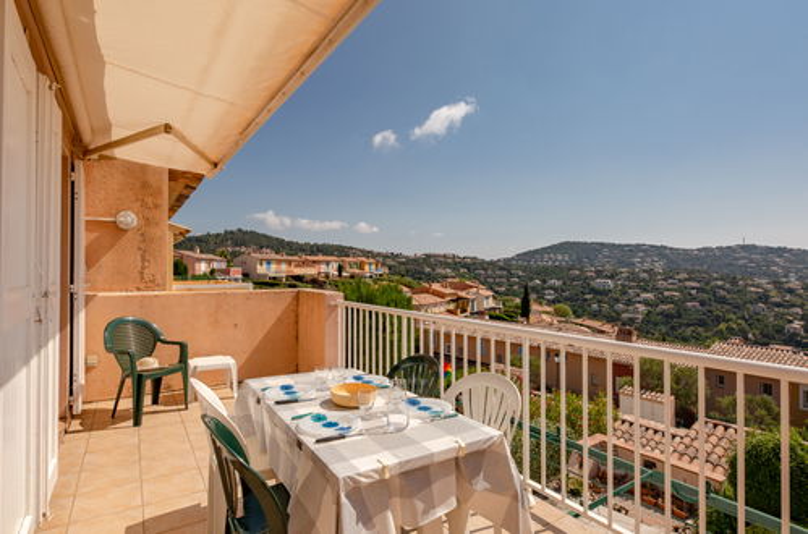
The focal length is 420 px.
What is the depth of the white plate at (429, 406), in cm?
193.1
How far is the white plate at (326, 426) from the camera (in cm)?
169.2
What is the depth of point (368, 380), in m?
2.447
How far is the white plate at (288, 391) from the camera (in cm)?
217.0
